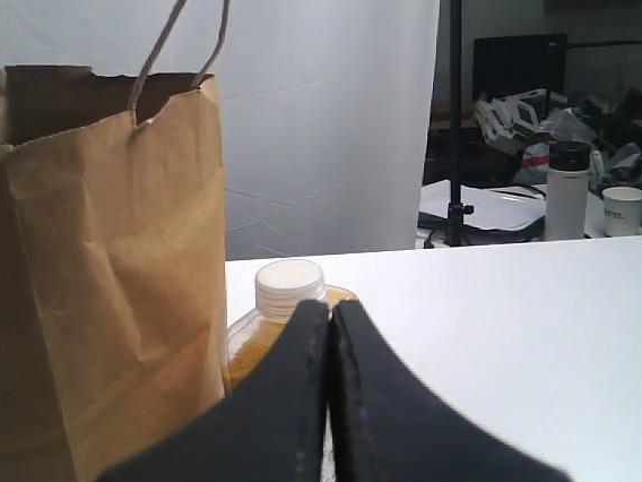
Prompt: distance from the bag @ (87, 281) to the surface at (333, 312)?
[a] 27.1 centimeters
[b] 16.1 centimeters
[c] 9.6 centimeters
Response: [b] 16.1 centimeters

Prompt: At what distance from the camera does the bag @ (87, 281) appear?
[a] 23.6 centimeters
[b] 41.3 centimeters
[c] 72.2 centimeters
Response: [a] 23.6 centimeters

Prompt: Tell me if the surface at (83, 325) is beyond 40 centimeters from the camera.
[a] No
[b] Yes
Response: [a] No

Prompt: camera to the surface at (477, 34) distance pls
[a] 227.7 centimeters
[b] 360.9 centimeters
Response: [b] 360.9 centimeters

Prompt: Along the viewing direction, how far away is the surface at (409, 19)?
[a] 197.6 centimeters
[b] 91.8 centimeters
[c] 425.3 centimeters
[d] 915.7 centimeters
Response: [b] 91.8 centimeters

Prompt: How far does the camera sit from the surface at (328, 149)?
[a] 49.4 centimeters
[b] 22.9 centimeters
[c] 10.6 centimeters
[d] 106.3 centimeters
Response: [d] 106.3 centimeters

